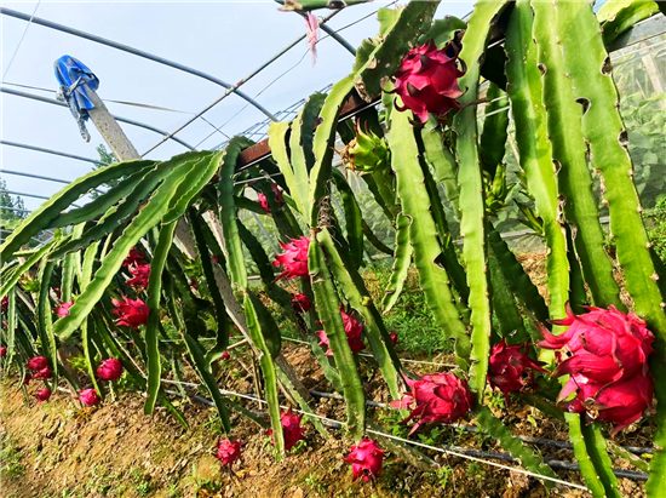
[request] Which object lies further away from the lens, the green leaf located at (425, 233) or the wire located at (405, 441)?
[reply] I think the wire.
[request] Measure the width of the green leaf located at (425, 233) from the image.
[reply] Probably around 4.5 centimeters.
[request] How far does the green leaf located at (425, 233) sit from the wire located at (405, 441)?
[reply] roughly 70.2 centimeters
